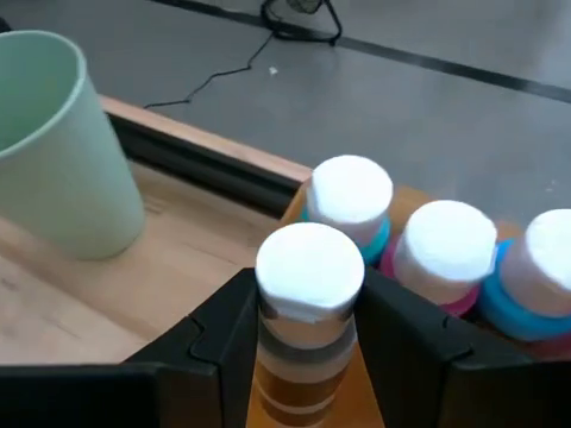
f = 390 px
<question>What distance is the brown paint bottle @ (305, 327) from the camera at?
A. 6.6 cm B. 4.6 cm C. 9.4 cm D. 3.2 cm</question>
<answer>C</answer>
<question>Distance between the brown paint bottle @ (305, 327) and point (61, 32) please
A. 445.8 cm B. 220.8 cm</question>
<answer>B</answer>
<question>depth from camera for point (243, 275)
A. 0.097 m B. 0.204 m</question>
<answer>A</answer>
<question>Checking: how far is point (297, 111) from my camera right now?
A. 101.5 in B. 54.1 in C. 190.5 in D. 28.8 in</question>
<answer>B</answer>
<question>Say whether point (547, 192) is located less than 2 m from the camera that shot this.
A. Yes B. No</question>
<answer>A</answer>
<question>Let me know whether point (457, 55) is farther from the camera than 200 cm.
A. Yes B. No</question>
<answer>B</answer>
